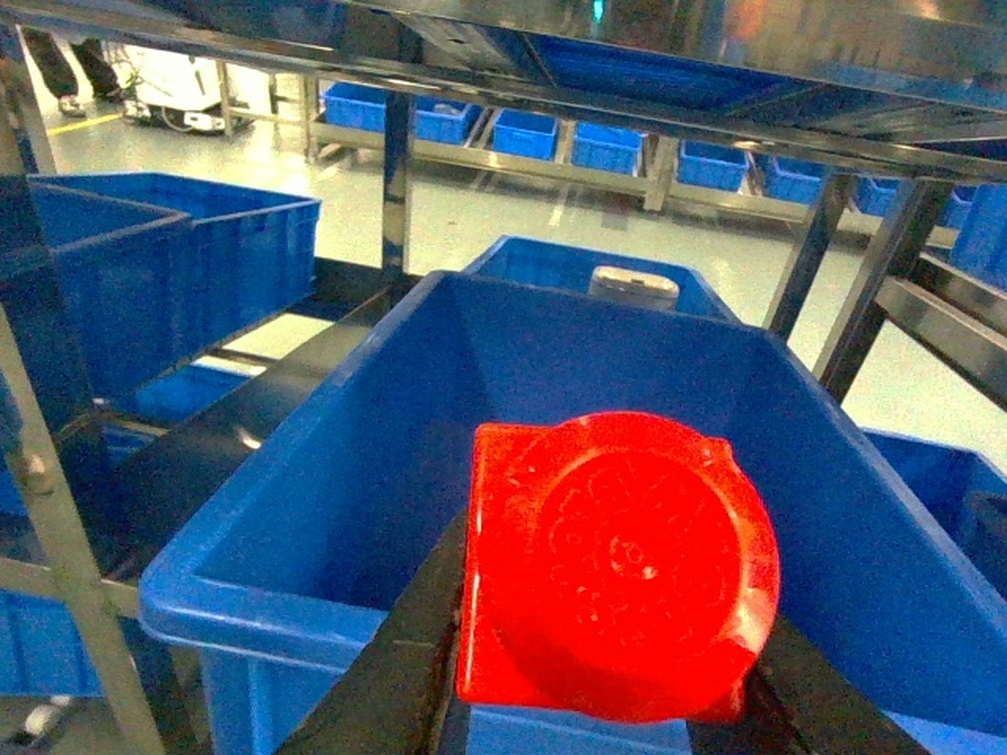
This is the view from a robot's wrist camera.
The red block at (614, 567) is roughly 33 millimetres across.
